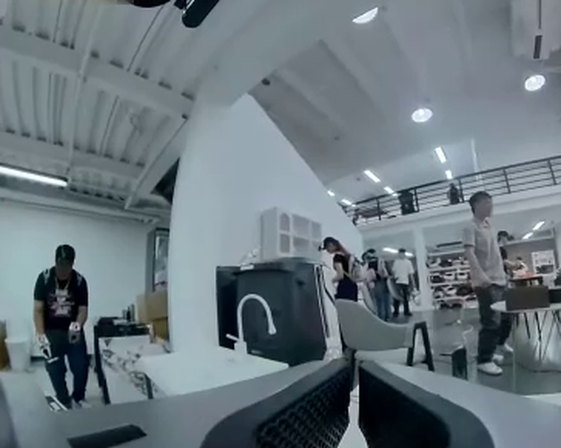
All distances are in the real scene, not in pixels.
What's the as-the-crow-flies distance from pixel column 540, row 163 to pixel column 205, row 116? Round it. -> 6.9m
please estimate depth for pixel column 406, row 122
Round it. -> 5.3m
Could you estimate how far pixel column 529, row 83 is from the camera? Round it. -> 2.8m
Quick one: pixel column 208, row 76 nearer the lens than pixel column 484, row 145? (Y/N) -> Y
which one closer to camera, pixel column 367, row 324 or pixel column 205, row 116? -> Pixel column 367, row 324
